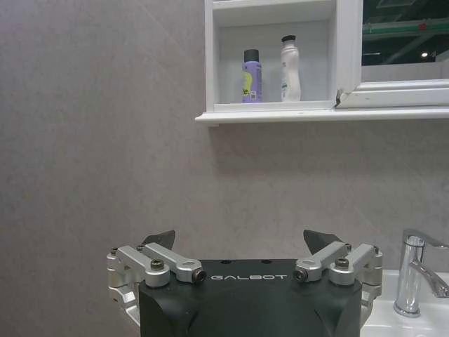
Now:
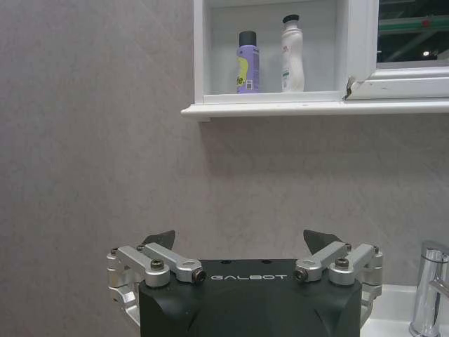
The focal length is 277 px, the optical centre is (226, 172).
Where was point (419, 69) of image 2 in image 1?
[397, 82]
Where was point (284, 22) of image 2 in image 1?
[283, 41]
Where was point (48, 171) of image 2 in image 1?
[72, 172]
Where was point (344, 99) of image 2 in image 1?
[334, 107]
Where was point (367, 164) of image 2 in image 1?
[356, 163]
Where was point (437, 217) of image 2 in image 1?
[418, 209]
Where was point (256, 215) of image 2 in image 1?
[259, 209]
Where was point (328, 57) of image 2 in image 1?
[322, 70]
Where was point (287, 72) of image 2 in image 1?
[285, 84]
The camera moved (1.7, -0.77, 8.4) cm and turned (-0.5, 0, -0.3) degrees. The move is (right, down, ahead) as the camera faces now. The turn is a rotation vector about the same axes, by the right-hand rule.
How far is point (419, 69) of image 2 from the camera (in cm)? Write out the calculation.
In image 1: (397, 82)
Lens distortion: small
Without the rotation = (397, 82) rotated by (0.5, 0, 0.3) degrees = (398, 80)
Parallax in x = 398 − 419 = -21 px
Pixels from centre = 398 − 226 = 172 px
Depth = (focal length × move right − pixels from centre × move ahead) ÷ parallax = (277 × 1.7 − 172 × 8.4) ÷ (-21) = (470.9 − 1444.8) ÷ (-21) = -973.9 ÷ (-21) = 46.4 cm
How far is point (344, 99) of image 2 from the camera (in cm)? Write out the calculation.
In image 1: (334, 107)
Lens distortion: small
Without the rotation = (334, 107) rotated by (0.5, 0, 0.3) degrees = (335, 105)
Parallax in x = 335 − 344 = -9 px, too small to triangulate
Estimated depth ≈ 48.3 cm
